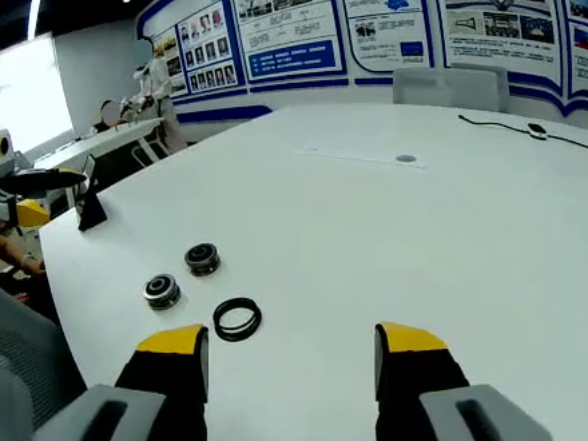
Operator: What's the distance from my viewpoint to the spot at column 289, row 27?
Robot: About 2.121 meters.
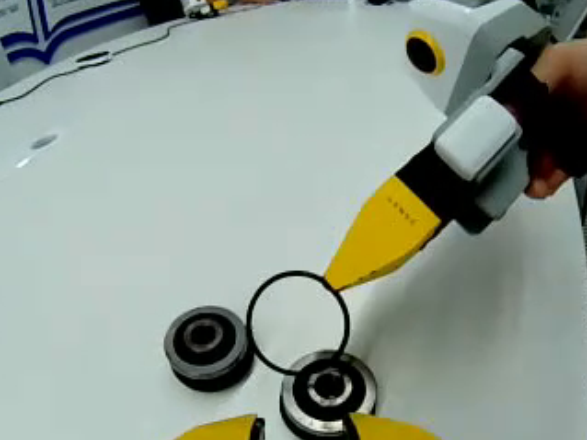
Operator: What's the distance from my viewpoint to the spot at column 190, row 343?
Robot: About 0.175 meters.
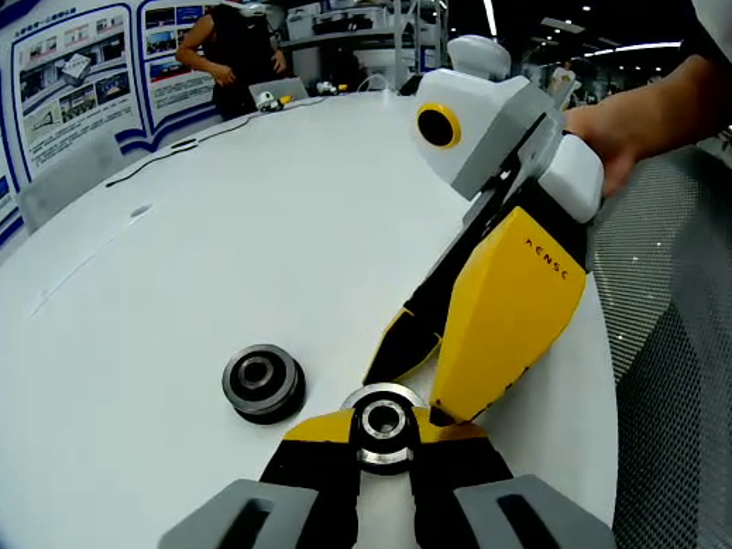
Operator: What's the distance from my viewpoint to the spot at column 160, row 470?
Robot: About 0.108 meters.
